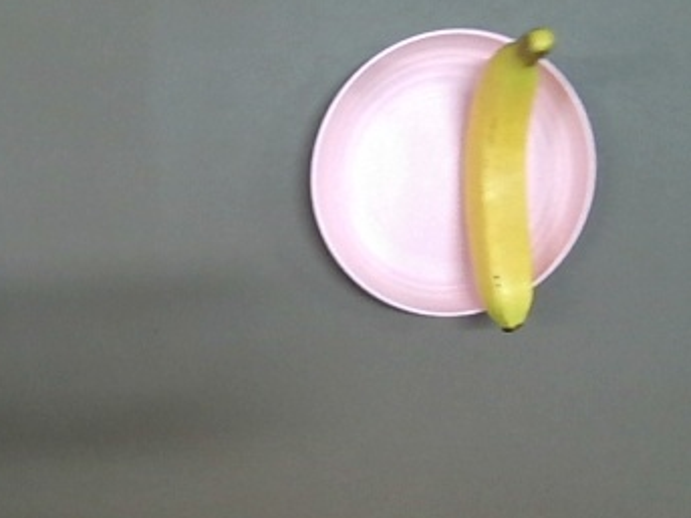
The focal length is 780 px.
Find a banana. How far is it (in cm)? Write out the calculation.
Pixel: (494, 156)
Opposite edges: (490, 316), (512, 43)
Span in pixels = sqrt((512 - 490)**2 + (316 - 43)**2) = 274 px
Actual span ~ 17.7 cm
Depth = focal length * actual span / span in pixels = 780 * 17.7 / 274 = 50.4 cm
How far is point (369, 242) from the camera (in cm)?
57.0
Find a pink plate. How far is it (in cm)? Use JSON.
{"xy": [387, 152], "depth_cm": 55.9}
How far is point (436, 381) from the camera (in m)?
0.60
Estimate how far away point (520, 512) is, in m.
0.62
